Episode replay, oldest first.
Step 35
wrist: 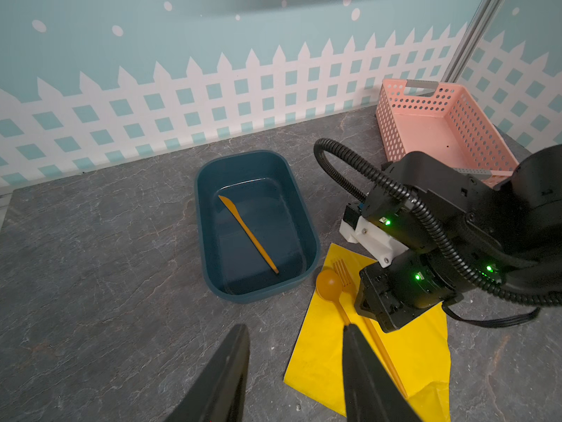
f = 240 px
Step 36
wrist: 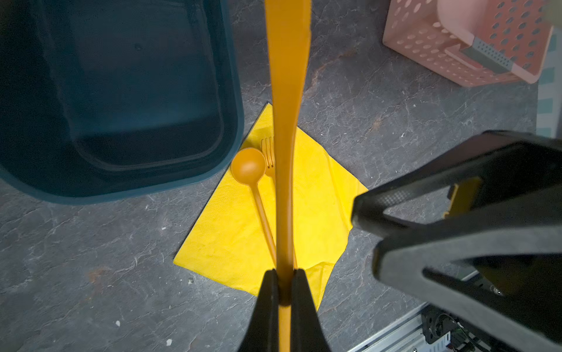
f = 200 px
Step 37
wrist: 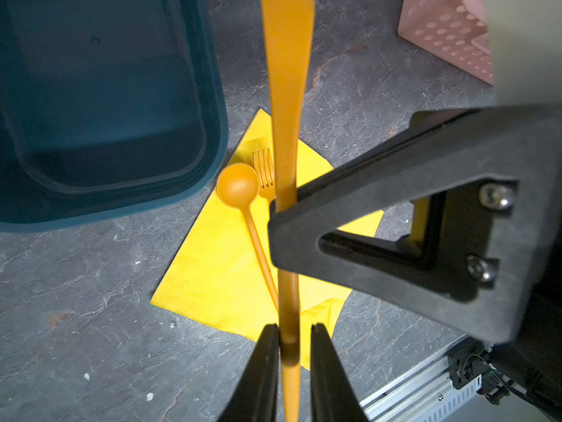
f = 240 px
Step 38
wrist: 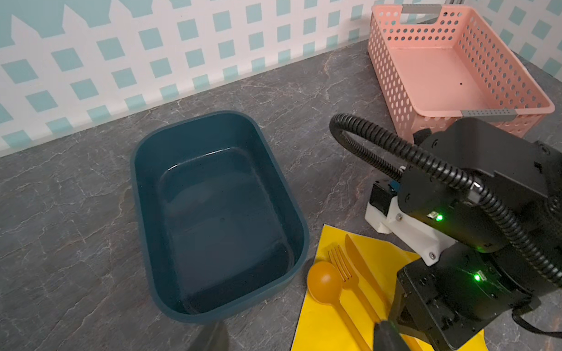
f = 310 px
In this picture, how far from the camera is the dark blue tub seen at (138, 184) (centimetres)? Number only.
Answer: 37.3
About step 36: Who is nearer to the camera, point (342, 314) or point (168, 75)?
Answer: point (168, 75)
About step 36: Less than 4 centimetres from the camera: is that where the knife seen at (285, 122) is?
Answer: No
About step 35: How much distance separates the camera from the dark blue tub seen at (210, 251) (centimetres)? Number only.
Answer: 36.2
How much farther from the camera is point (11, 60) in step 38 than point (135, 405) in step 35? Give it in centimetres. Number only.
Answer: 14.2
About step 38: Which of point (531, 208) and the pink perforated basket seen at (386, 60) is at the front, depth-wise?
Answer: point (531, 208)
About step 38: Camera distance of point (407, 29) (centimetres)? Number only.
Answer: 60.5
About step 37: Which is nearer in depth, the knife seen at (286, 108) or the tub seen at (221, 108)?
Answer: knife
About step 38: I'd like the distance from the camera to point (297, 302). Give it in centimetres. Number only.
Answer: 35.5
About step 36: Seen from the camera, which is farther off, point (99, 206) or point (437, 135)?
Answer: point (437, 135)
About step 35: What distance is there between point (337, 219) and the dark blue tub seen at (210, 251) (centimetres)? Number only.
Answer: 23.0
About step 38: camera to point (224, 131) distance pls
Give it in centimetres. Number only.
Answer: 45.3
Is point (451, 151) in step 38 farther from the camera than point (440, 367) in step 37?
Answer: No
